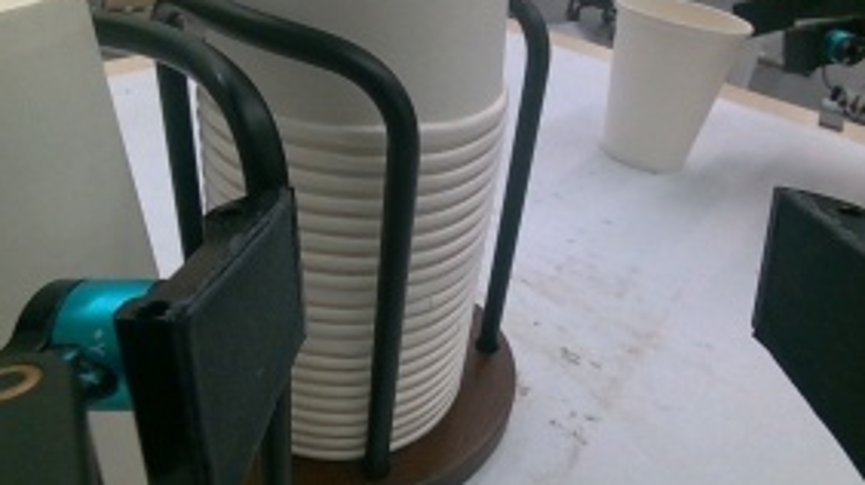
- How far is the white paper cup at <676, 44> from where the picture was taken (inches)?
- Close to 14.4 inches.
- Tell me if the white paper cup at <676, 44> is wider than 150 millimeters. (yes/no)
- No
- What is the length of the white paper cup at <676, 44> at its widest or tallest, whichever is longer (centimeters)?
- around 10.4 centimeters
